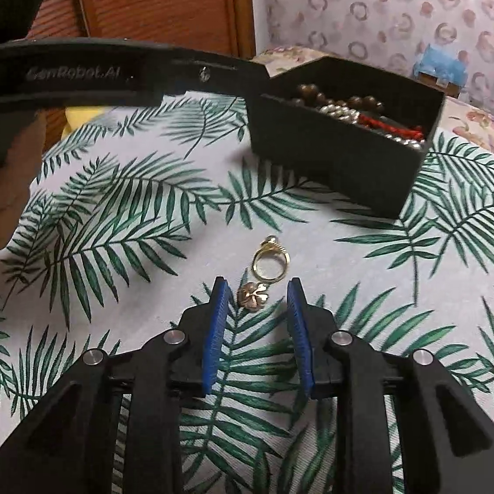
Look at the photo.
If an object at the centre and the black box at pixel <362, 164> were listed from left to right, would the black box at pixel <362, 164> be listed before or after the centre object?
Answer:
after
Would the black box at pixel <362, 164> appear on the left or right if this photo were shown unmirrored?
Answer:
right
